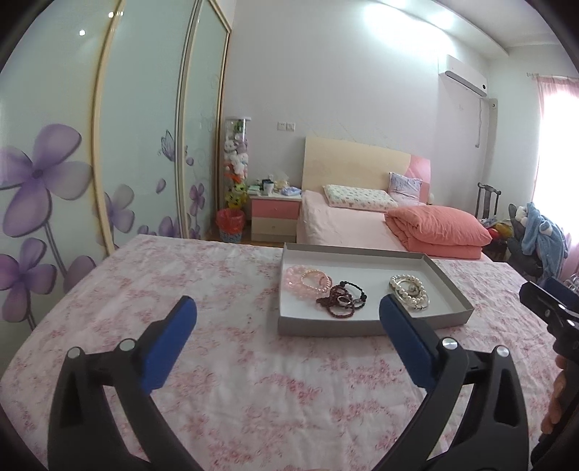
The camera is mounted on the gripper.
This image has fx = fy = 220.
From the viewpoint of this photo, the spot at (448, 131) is 198.2 centimetres away.
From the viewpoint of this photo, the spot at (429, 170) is 211.2 centimetres away.
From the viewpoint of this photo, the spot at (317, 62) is 175.3 centimetres away.
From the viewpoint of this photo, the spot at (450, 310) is 30.9 centimetres away.
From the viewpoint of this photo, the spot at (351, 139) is 209.1 centimetres away.
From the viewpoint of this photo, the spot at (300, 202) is 200.1 centimetres away.
